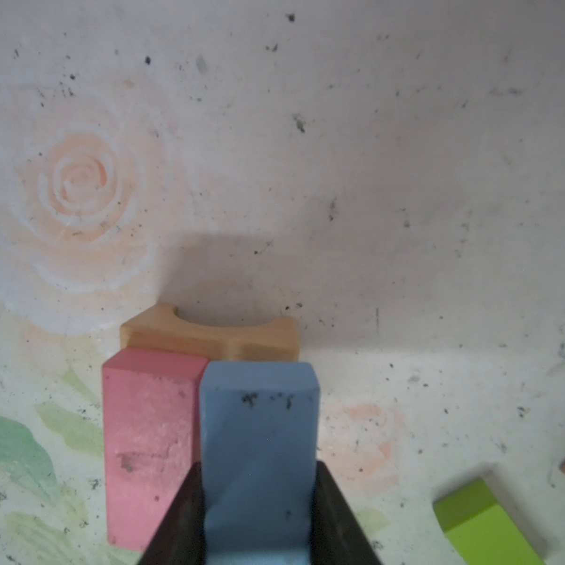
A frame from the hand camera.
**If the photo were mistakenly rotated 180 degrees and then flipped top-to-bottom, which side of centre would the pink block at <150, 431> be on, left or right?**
right

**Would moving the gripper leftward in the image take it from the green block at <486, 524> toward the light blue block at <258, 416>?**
yes

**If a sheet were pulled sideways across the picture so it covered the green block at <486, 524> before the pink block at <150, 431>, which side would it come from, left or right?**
right

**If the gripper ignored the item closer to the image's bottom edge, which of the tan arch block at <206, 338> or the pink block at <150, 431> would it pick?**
the tan arch block

